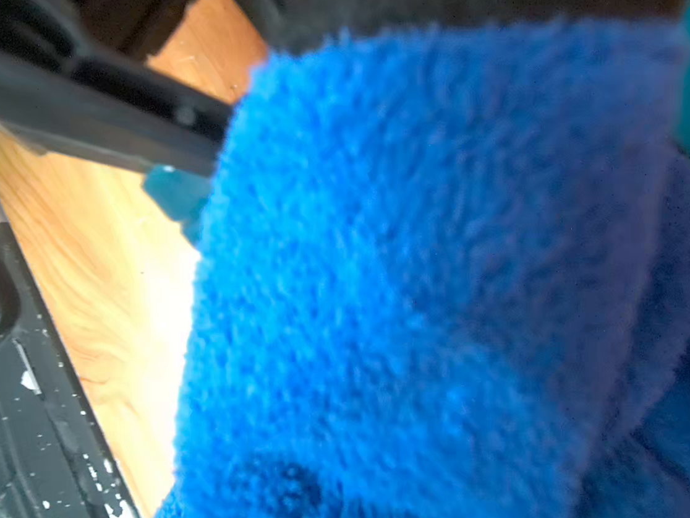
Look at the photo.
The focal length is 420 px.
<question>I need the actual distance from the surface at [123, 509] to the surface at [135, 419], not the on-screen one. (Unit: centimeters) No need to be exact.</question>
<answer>Measured in 3D, the distance from the surface at [123, 509] to the surface at [135, 419] is 4 cm.</answer>
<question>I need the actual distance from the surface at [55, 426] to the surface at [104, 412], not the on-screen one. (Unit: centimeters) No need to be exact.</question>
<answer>Measured in 3D, the distance from the surface at [55, 426] to the surface at [104, 412] is 3 cm.</answer>
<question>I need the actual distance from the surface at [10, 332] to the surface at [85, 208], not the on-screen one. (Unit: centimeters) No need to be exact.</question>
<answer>Measured in 3D, the distance from the surface at [10, 332] to the surface at [85, 208] is 7 cm.</answer>
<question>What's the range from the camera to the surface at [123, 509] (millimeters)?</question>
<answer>In camera coordinates, the surface at [123, 509] has a depth of 176 mm.</answer>
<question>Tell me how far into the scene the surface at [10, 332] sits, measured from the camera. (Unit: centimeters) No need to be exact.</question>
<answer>From the viewpoint of this photo, the surface at [10, 332] is 20 cm away.</answer>
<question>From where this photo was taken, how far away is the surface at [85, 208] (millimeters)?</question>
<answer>From the lens, the surface at [85, 208] is about 204 mm away.</answer>
